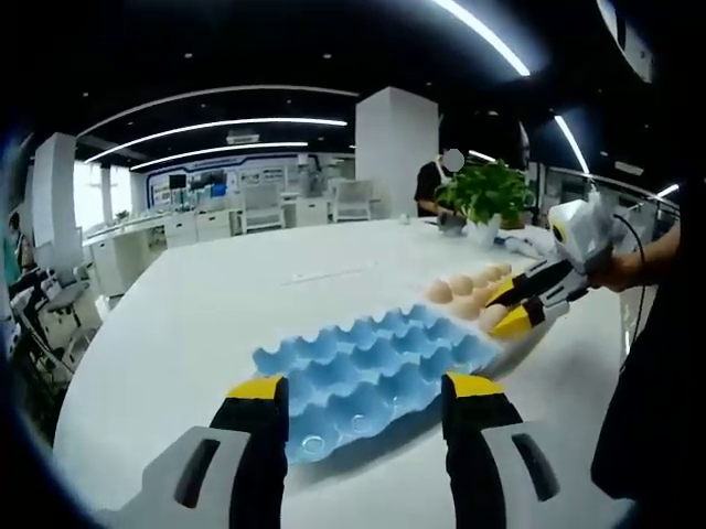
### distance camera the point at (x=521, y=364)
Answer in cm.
23.6 cm

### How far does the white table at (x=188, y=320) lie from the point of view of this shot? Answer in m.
0.326 m

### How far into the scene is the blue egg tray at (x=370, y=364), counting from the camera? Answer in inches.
9.3 in

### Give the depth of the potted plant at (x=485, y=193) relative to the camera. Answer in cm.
72.2 cm

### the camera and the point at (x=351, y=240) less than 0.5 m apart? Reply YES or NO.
NO

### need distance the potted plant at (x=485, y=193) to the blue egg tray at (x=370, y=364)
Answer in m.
0.752 m

